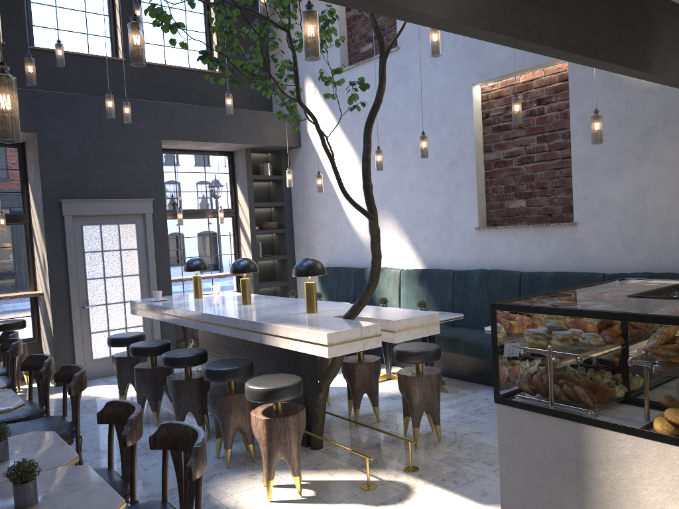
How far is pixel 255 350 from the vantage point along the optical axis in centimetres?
506

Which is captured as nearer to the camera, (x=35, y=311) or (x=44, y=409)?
(x=44, y=409)

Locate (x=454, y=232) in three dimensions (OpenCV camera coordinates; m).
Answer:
(1.35, -0.32, 6.89)

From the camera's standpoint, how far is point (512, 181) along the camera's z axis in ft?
20.9

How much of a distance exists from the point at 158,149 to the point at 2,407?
4.97m

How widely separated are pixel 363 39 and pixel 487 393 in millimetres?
5049

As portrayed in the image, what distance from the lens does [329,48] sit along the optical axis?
8.45 m

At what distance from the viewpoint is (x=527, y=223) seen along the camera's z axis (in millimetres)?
6278

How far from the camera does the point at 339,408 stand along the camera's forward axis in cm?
551

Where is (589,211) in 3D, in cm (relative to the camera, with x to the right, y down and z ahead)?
(237, -46, 558)

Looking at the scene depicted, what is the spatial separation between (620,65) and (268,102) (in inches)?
279

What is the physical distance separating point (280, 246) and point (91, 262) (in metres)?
3.15

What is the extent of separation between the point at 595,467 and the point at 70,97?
6.98 m

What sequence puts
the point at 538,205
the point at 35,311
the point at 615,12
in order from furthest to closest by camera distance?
1. the point at 35,311
2. the point at 538,205
3. the point at 615,12

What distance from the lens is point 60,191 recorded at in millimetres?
7024

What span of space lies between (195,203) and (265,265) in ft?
5.09

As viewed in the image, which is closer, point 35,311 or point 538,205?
point 538,205

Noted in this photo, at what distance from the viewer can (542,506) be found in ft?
8.15

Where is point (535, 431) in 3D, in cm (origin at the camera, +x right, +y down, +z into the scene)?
(83, 72, 248)

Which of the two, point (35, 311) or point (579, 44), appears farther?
point (35, 311)

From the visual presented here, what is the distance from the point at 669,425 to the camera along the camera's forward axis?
2.05m

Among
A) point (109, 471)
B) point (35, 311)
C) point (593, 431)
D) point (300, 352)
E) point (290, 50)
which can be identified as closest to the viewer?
point (593, 431)

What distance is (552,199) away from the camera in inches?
237
